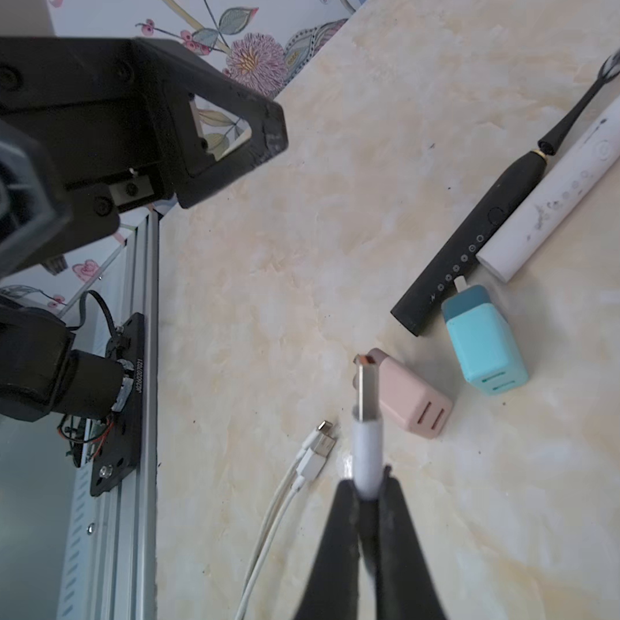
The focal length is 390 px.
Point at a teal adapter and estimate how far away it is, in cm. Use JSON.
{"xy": [484, 344], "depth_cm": 18.8}
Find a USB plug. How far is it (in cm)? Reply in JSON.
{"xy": [365, 393], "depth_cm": 9.0}
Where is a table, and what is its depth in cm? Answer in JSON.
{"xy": [605, 462], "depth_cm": 17.7}
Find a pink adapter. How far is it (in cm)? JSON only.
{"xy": [409, 393], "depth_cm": 20.1}
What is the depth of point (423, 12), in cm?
41.0
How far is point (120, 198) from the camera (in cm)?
15.7
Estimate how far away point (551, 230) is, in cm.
22.7
